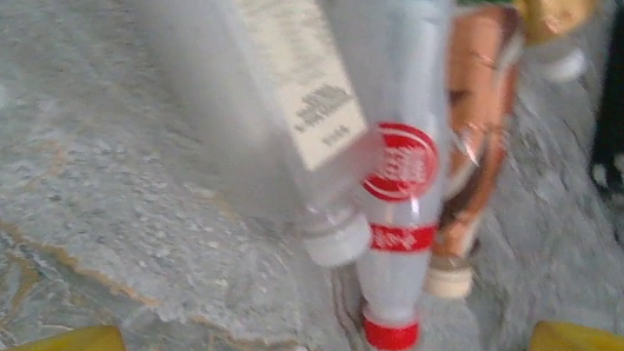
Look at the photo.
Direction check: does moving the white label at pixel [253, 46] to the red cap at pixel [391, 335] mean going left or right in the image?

right

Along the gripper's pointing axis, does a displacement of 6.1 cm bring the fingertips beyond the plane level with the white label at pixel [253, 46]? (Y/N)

N

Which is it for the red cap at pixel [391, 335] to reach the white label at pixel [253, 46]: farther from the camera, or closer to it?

closer

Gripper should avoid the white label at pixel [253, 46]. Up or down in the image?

down

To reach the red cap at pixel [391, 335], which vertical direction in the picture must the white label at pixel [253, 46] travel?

down

